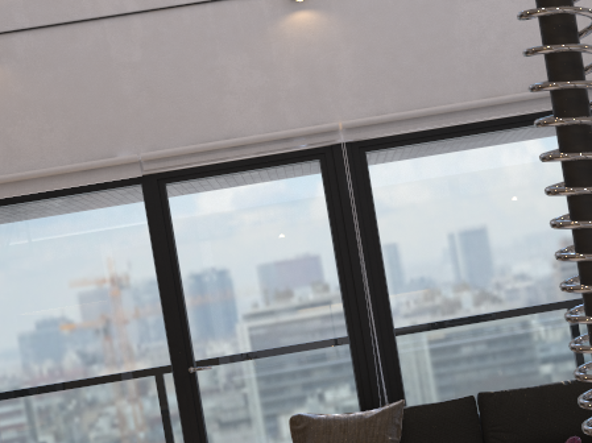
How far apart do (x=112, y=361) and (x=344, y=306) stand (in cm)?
125

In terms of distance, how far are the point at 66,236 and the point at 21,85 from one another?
2.64ft

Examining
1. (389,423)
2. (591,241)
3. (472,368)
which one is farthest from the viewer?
(472,368)

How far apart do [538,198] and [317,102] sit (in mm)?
1266

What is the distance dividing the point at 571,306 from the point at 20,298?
2889mm

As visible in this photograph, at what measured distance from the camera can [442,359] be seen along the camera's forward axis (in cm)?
610

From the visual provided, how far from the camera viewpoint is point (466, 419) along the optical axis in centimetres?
550

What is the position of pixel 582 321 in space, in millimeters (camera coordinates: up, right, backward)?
(-29, 85, -341)

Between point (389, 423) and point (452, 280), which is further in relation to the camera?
point (452, 280)

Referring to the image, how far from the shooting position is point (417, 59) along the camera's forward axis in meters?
6.13

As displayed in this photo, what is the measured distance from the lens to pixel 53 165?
6135 millimetres

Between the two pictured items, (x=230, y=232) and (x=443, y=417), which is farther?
(x=230, y=232)

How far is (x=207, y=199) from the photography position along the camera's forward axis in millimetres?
6189

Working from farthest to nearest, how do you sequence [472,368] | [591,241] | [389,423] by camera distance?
[472,368]
[389,423]
[591,241]

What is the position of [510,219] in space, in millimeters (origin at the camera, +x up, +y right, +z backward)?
(10, 1133, -6146)

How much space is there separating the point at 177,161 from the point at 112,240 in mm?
537

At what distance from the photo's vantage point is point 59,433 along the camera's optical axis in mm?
6095

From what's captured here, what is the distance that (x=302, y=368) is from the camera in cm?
611

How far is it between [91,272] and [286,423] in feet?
4.23

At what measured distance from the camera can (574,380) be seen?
5.56m

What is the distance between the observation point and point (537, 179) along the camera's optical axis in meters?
6.16

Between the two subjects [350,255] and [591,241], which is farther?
[350,255]

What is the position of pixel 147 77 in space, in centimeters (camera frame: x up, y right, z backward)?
(74, -76, -616)
